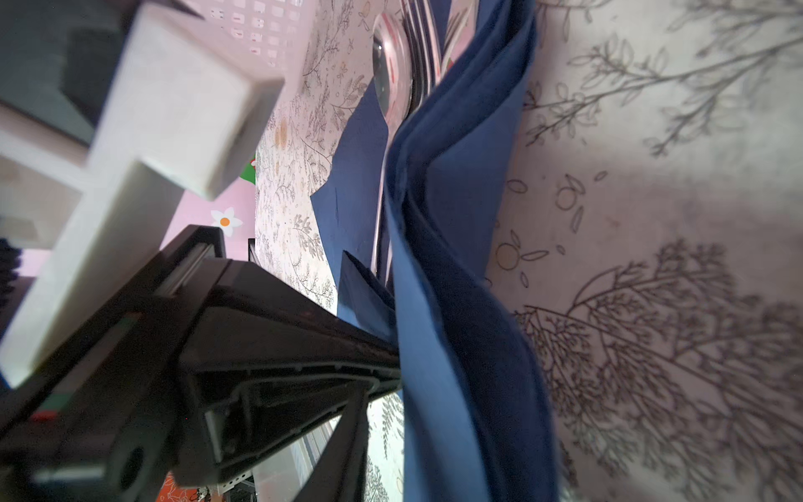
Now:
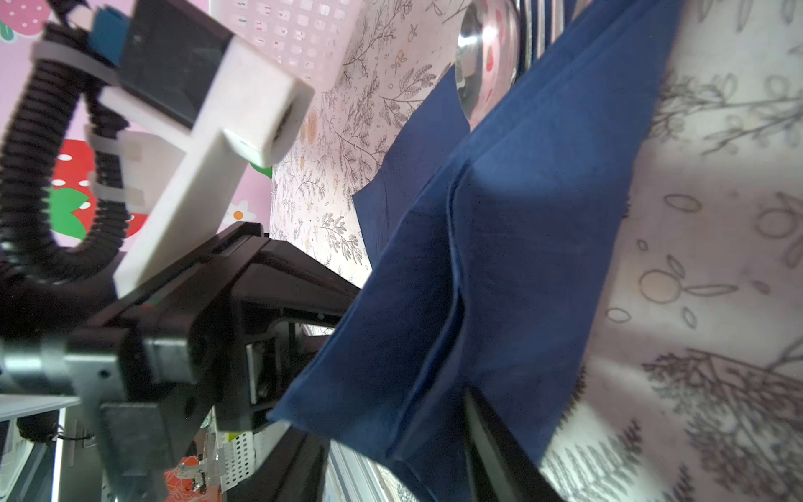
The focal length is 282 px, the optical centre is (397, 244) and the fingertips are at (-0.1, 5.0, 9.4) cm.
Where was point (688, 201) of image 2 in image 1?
[519, 185]
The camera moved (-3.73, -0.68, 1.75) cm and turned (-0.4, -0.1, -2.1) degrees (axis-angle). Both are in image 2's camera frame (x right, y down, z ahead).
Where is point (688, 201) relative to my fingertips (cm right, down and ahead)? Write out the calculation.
Match in image 1: (519, 185)
Lens distortion: small
Corrected for the turn = (519, 185) rotated by (0.4, 0.1, 2.1) degrees = (522, 187)
Parallax in x = 522 - 688 = -166 px
Pixels from centre = 522 - 397 = 125 px
Depth = (focal length * move right - pixels from centre * move ahead) / parallax = (282 * (-3.73) - 125 * 1.75) / (-166) = (-1051.86 - 218.75) / (-166) = -1270.61 / (-166) = 7.7 cm
Right of the camera = (x - centre x) * depth / focal length = (688 - 397) * 7.7 / 282 = 7.9 cm
Down from the camera = (y - centre y) * depth / focal length = (201 - 244) * 7.7 / 282 = -1.2 cm
Offset = (right, down, depth) - fingertips = (7.9, -1.2, 7.7) - (-0.1, 5.0, 9.4) = (8.0, -6.2, -1.7) cm
Would the fingertips close on that exact spot? no
